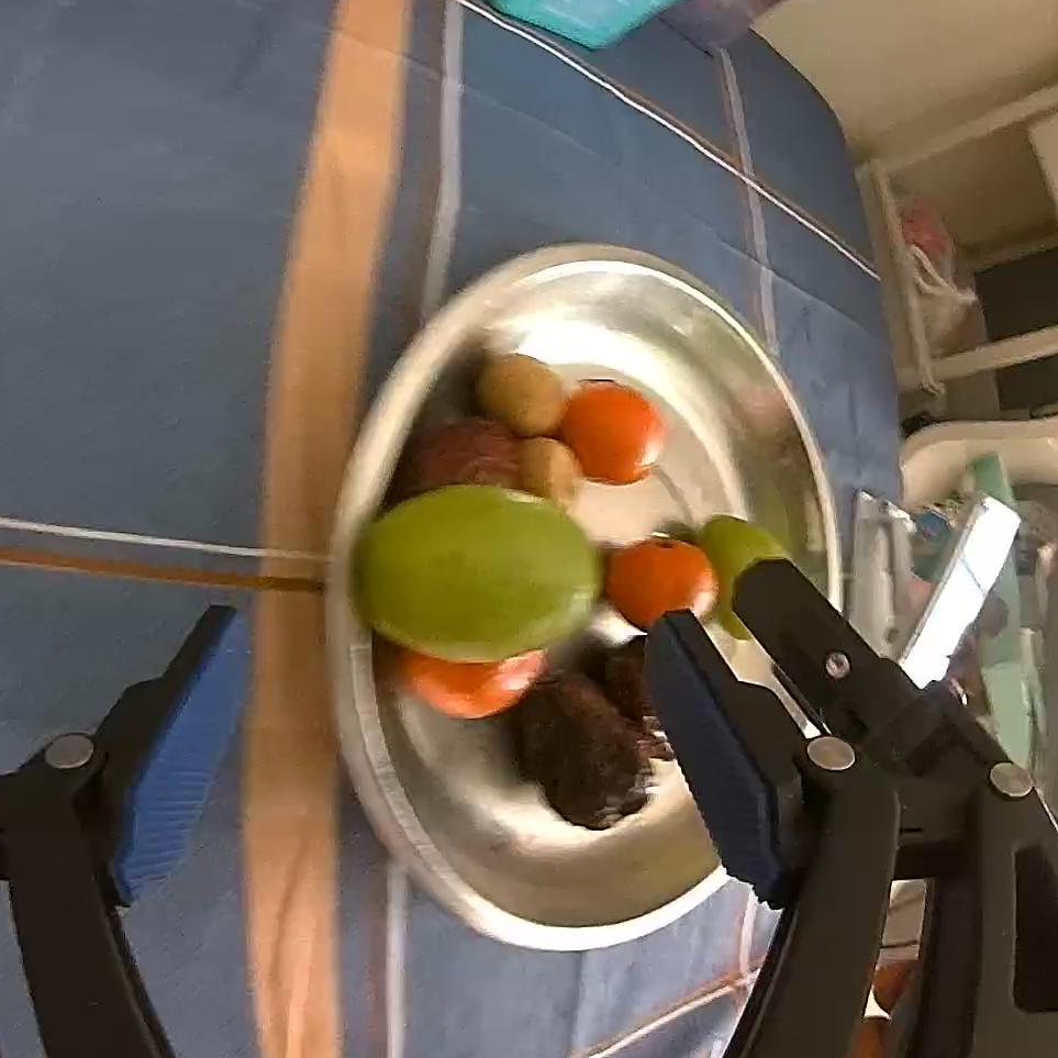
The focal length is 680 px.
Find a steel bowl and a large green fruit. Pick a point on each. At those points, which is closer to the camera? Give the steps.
Steel bowl: at (445, 794), depth: about 17.7 cm
Large green fruit: at (464, 571), depth: about 13.4 cm
Depths: 13.4 < 17.7
Closer: large green fruit
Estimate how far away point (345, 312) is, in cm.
18.6
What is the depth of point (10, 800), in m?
0.060
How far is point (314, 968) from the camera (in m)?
0.149
